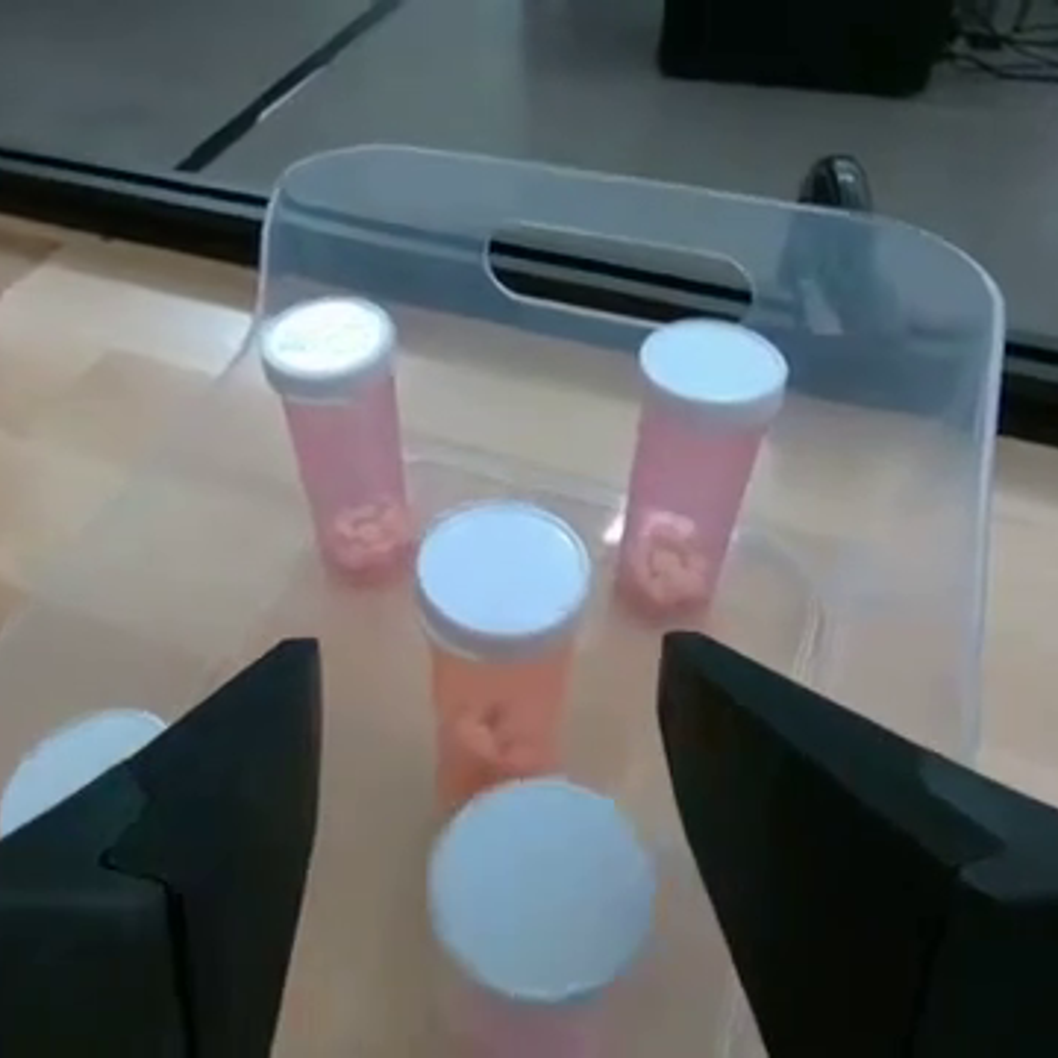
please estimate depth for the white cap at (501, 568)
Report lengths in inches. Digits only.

5.8

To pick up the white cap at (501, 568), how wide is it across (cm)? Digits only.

2.7

